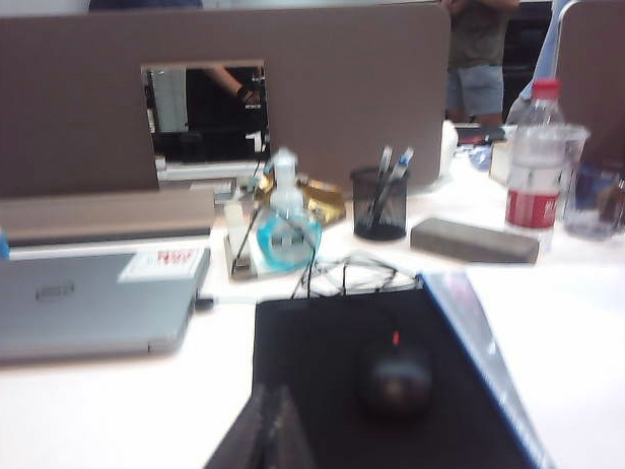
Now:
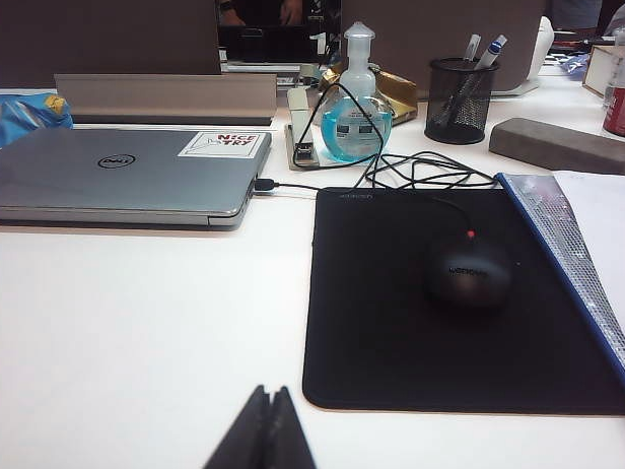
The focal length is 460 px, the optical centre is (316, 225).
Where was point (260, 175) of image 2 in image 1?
[200, 289]
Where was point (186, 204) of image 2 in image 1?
[126, 333]
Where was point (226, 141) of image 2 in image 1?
[166, 261]
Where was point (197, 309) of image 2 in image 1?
[139, 447]
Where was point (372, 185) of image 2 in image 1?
[307, 294]
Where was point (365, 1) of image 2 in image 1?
[290, 121]
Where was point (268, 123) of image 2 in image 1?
[207, 233]
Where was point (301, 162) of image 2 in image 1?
[240, 275]
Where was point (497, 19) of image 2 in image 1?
[406, 131]
